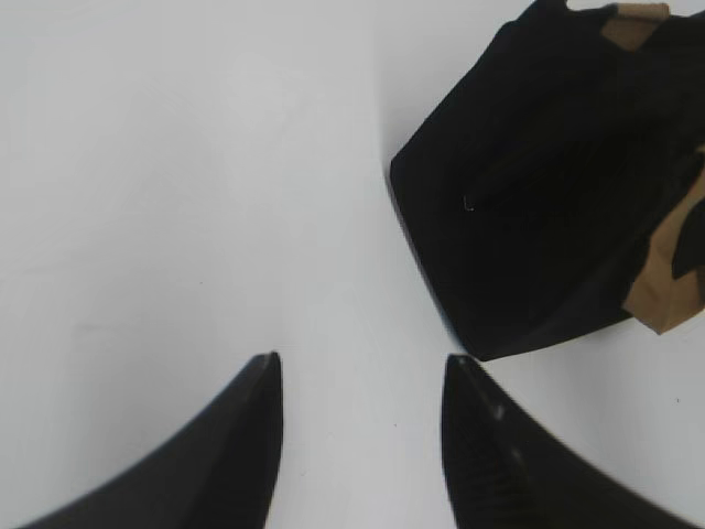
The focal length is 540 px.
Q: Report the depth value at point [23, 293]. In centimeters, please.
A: 29.5
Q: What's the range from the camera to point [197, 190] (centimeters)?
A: 33.3
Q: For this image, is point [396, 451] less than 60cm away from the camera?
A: yes
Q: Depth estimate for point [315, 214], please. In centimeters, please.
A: 33.8
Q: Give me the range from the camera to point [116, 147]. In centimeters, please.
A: 33.7
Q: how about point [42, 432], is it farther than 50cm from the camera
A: no
